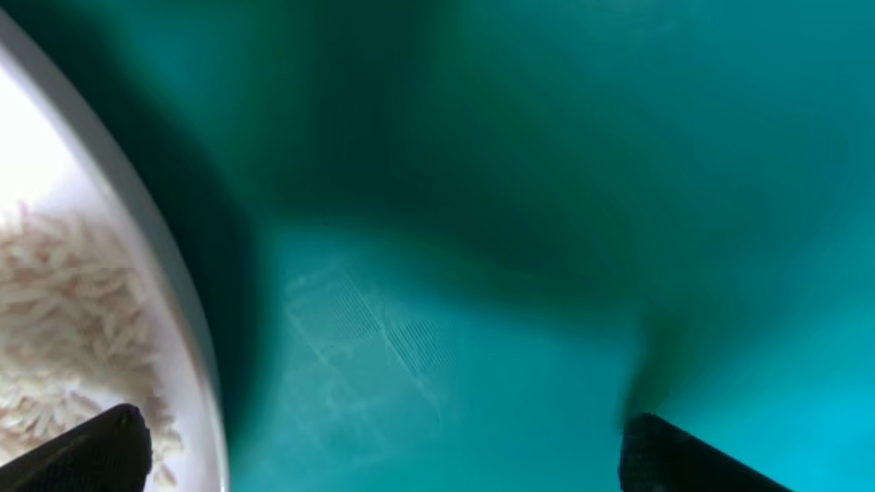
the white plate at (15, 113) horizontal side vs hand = left
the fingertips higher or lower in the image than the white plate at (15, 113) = lower
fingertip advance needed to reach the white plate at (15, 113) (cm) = 0.5
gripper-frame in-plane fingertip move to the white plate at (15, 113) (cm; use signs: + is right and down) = [-5.3, -5.7]
